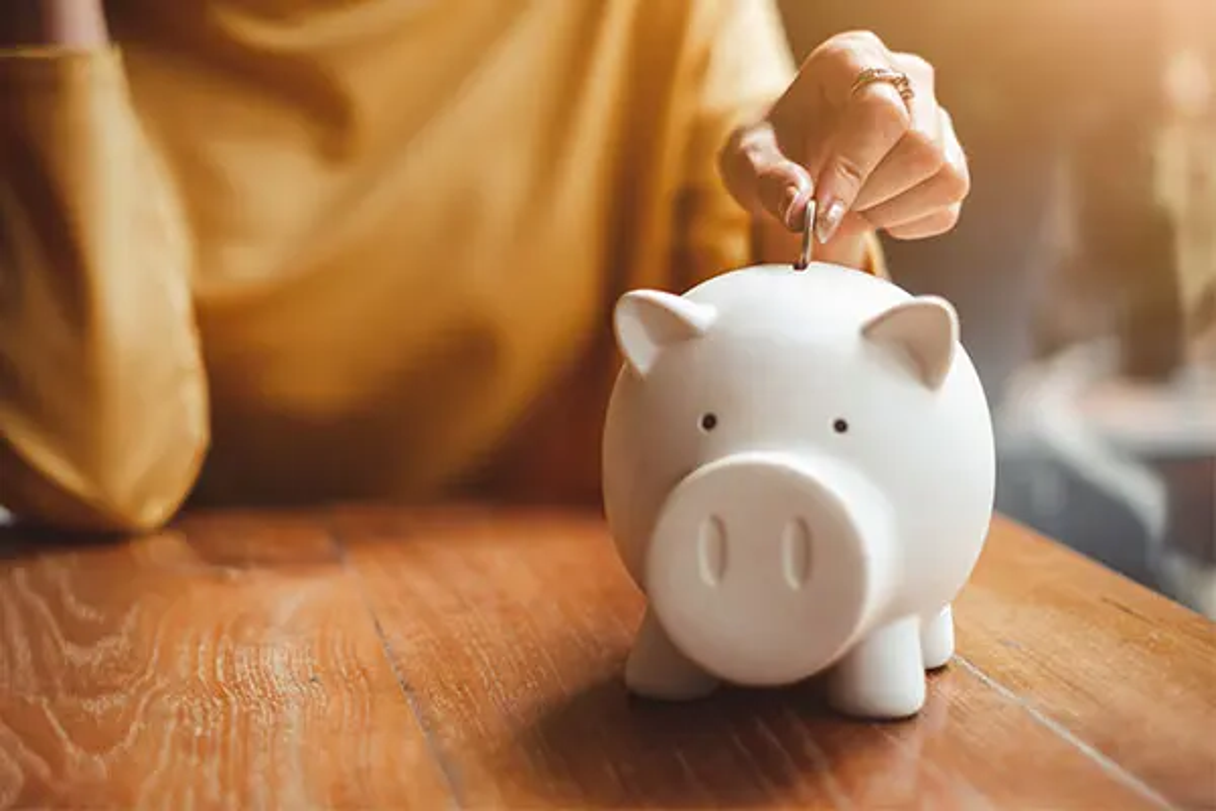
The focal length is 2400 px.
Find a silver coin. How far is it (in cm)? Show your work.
Location: (807, 236)
Opposite edges: (803, 268), (813, 199)
Size in pixels = √((813 − 803)² + (268 − 199)²) = 70 px
Real size ≈ 2.4 cm
Depth = focal length × real size ÷ size in pixels = 2400 × 2.4 ÷ 70 = 82.3 cm
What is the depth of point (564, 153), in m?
1.167
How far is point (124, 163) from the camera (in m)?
1.090
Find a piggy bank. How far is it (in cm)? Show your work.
Location: (797, 483)
Opposite edges: (781, 268), (838, 710)
Size in pixels = √((838 − 781)² + (710 − 268)²) = 446 px
Real size ≈ 14.2 cm
Depth = focal length × real size ÷ size in pixels = 2400 × 14.2 ÷ 446 = 76.4 cm
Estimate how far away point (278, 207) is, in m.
1.143
